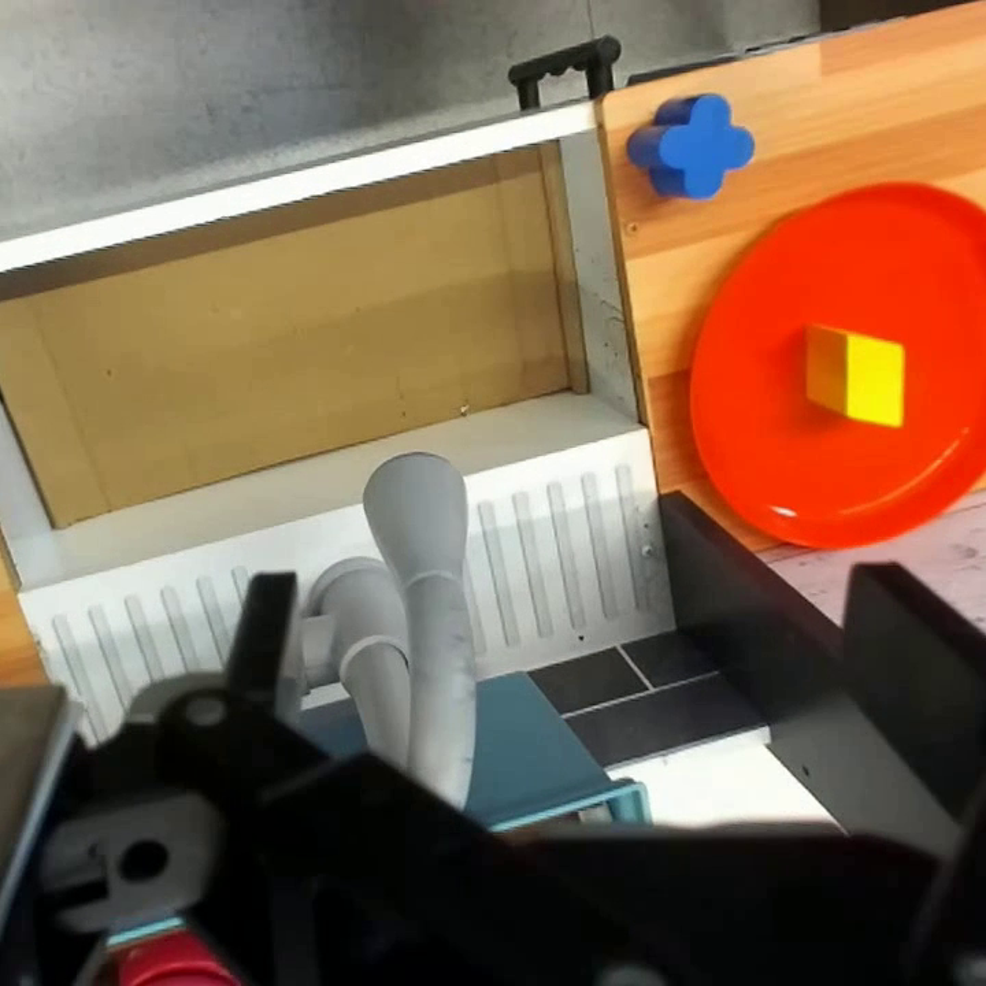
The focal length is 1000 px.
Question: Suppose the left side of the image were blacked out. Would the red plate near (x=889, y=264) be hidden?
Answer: no

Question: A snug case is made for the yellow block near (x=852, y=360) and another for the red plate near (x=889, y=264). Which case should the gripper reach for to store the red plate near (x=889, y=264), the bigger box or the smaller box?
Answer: the bigger box

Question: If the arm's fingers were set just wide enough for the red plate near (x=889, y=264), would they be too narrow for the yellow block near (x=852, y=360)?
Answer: no

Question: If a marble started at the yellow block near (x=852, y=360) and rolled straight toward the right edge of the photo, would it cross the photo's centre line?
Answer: no

